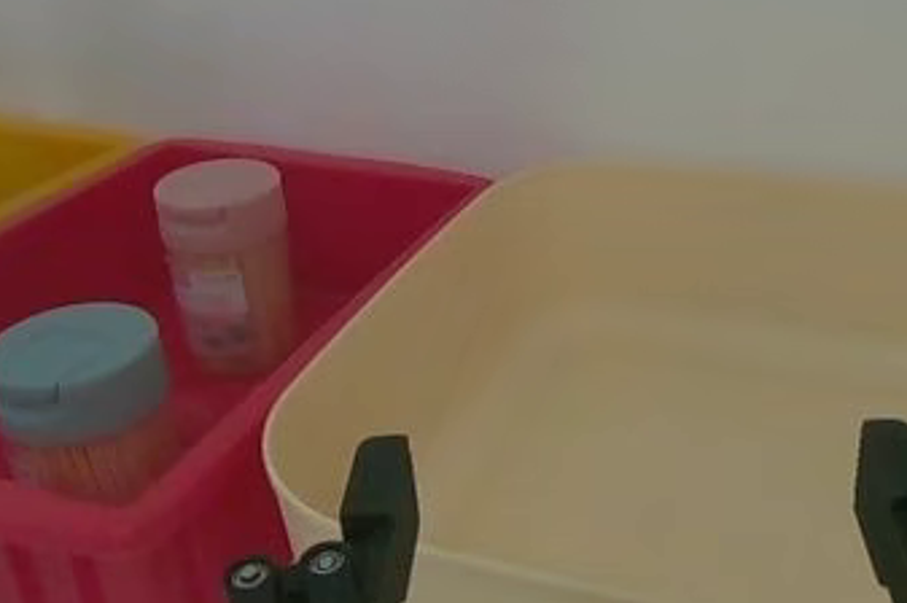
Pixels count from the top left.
The width of the pink-lidded jar at pixel (x=222, y=205) is 5 centimetres.
End to end, the pink-lidded jar at pixel (x=222, y=205) spans about 9 centimetres.
The camera is separated from the pink-lidded jar at pixel (x=222, y=205) by 41 centimetres.
